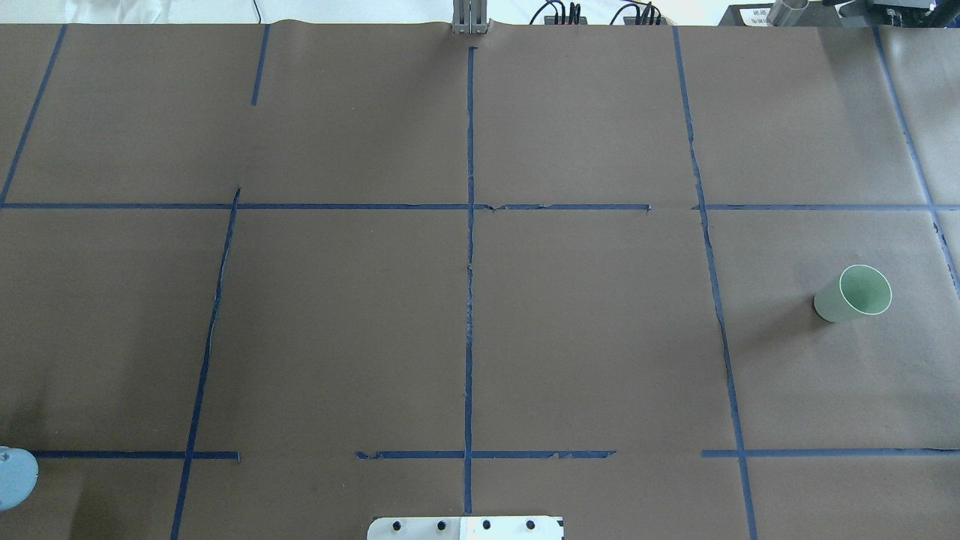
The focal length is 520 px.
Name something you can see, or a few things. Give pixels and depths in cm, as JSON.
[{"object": "green cup", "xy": [861, 289], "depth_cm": 80.7}]
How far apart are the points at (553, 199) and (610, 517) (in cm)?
50.0
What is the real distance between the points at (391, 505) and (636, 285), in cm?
49.9
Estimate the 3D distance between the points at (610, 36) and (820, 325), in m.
0.648
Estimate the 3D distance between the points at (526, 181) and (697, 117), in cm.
34.8
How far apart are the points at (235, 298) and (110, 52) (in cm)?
59.6
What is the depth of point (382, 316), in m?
0.829
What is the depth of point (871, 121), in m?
0.974
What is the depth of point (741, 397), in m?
0.789
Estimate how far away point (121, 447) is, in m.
0.754
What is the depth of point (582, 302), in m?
0.838
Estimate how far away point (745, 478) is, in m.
0.745
